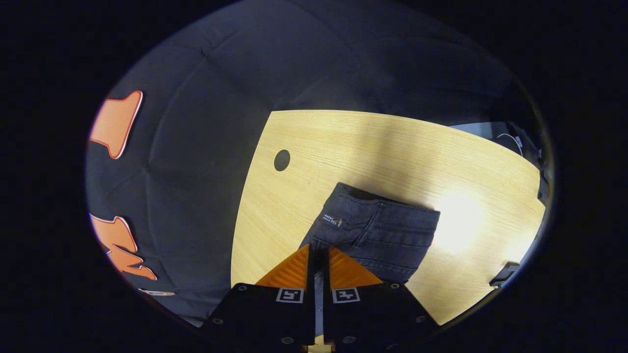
Query: What depth would a depth sensor at the camera report for the point at (x=429, y=208)?
Result: About 17.3 cm.
Query: How far is the pale table at (x=373, y=147) from me, looking through this camera?
Result: About 24.3 cm.
Query: What distance is the point at (x=333, y=147) from the camera at?
Result: About 29.1 cm.
Query: For this image, is the point at (x=375, y=200) less than 13 cm away from the camera? Answer yes or no.
Result: No.
Query: I want to know how far the point at (x=386, y=247) is from the camera.
Result: About 17.4 cm.
